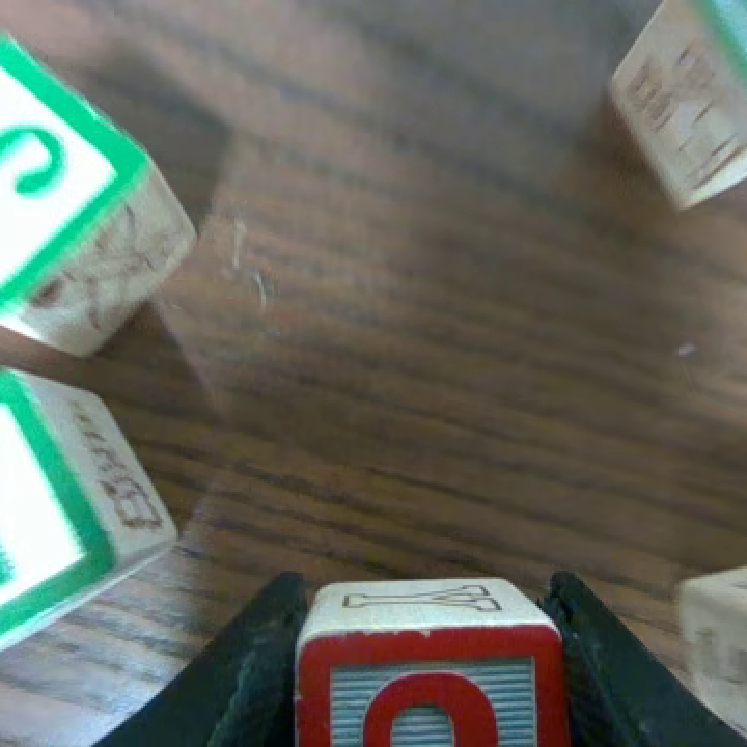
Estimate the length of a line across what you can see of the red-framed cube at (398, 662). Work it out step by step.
Actual size ~ 2.9 cm
Edges: (293, 662), (563, 662)
Apparent size = 563 - 293 = 270 px
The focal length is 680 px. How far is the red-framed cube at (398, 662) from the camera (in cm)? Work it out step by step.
Distance from the camera = focal length * actual size / apparent size = 680 * 2.9 / 270 = 7.3 cm
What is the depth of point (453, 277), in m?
0.125
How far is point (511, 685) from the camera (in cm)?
7.2
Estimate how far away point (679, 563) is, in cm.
12.2
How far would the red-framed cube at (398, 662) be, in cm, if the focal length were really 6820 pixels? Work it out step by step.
Distance from the camera = focal length * actual size / apparent size = 6820 * 2.9 / 270 = 73.3 cm
